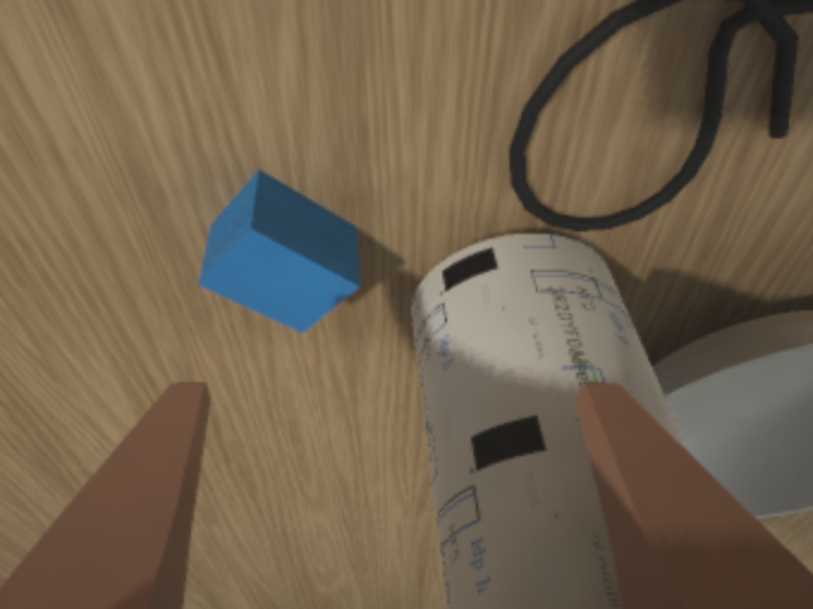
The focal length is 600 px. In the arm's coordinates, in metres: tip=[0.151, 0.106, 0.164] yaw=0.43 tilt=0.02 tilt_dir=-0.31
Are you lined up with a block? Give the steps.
Block: at (280, 254)
Spot straight below the gripper: (375, 167)
Offset right in the image ≈ -0.025 m
Offset up in the image ≈ -0.009 m
Image right, in the arm's axes = (cos(yaw), sin(yaw)) = (cos(0.43), sin(0.43)) = (0.909, 0.417)
Image up, in the arm's axes = (-sin(yaw), cos(yaw)) = (-0.417, 0.909)
Move = offset right × image right + offset up × image up = -0.025 × (0.909, 0.417) + (-0.009) × (-0.417, 0.909) = (-0.019, -0.019) m
Goal = tip + move = (0.151, 0.106) + (-0.019, -0.019) = (0.132, 0.087) m
Distance to move = √((-0.019)² + (-0.019)²) = 0.027 m
Lined up (within 0.02 m)? 0.027 ≥ 0.02, so no
